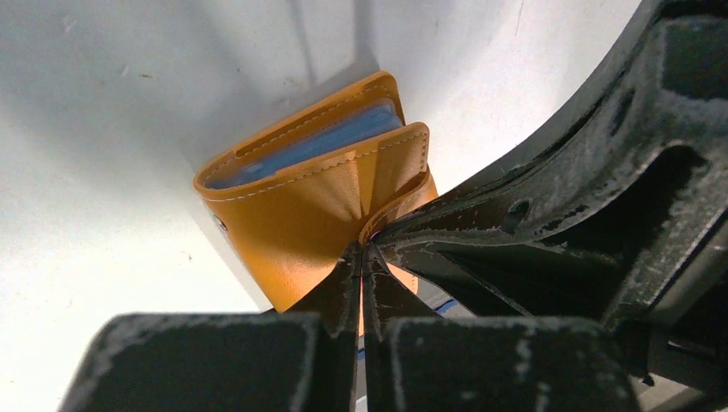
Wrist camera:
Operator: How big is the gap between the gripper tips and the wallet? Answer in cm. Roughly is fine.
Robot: 4 cm.
